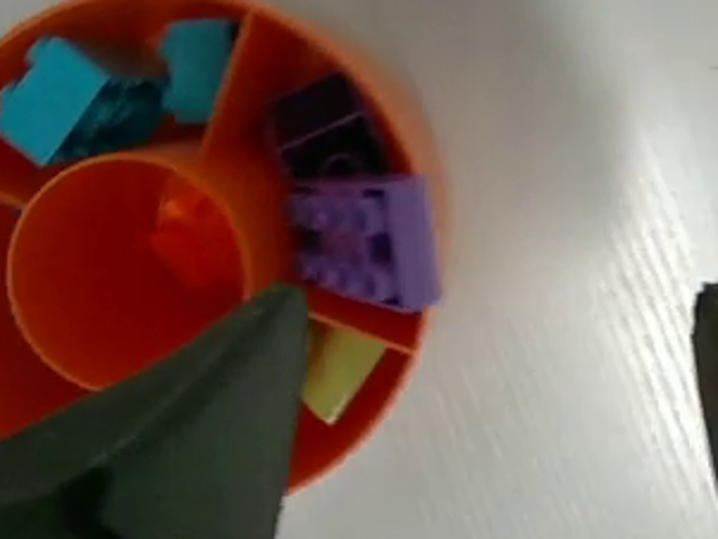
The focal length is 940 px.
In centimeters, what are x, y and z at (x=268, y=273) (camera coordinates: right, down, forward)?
(-2.3, 0.0, 25.5)

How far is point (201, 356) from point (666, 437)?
0.27 metres

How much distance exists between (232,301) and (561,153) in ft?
0.41

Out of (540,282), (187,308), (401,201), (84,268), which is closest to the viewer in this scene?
(401,201)

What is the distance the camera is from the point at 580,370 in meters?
0.35

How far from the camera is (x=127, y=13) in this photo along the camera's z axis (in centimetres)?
27.9

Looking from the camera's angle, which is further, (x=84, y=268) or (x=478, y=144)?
(x=478, y=144)

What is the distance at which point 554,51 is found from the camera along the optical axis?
328 mm

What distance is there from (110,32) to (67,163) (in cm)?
4.1

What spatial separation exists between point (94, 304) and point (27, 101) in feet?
0.20

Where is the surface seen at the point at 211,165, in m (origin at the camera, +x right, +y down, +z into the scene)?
(-0.038, -0.028, 0.254)

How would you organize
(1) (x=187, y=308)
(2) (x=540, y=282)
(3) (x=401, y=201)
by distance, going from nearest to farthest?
(3) (x=401, y=201), (1) (x=187, y=308), (2) (x=540, y=282)

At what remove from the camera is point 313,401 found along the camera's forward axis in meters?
0.29

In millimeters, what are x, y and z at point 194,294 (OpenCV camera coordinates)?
(-54, 8, 330)

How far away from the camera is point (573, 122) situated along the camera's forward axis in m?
0.33

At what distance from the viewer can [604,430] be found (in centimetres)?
35.2

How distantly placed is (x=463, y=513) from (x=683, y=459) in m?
0.09

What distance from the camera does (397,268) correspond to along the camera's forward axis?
8.99 inches

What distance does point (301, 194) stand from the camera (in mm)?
272

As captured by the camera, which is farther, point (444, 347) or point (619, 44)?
point (444, 347)

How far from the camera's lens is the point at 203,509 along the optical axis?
0.11 meters

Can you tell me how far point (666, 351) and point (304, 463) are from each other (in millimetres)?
143

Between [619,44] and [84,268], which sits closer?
[84,268]
